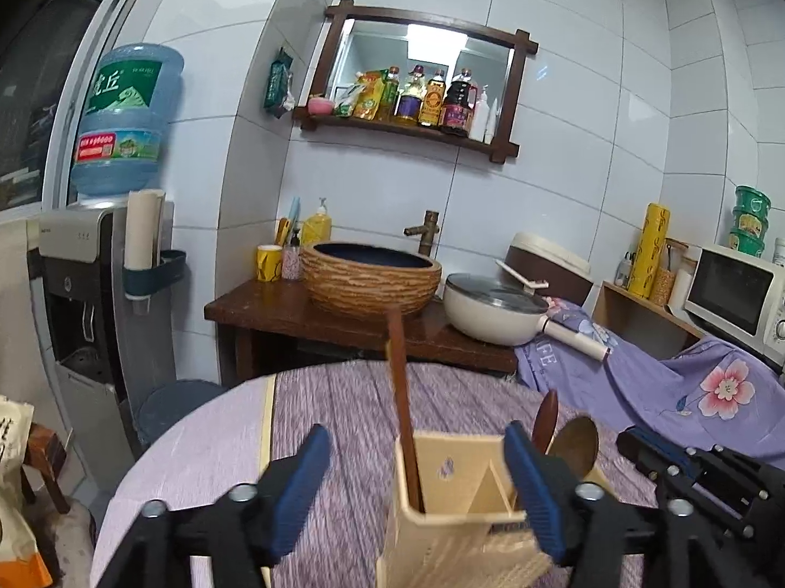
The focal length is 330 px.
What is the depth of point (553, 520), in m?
0.068
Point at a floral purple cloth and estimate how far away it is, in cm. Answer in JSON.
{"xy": [690, 388], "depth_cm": 64.3}
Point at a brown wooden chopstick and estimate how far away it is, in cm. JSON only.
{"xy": [403, 404], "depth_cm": 18.7}
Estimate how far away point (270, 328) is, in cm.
73.5
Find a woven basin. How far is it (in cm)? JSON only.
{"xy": [370, 282], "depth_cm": 73.9}
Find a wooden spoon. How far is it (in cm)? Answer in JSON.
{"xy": [576, 442], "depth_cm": 21.2}
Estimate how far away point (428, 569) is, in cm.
17.5
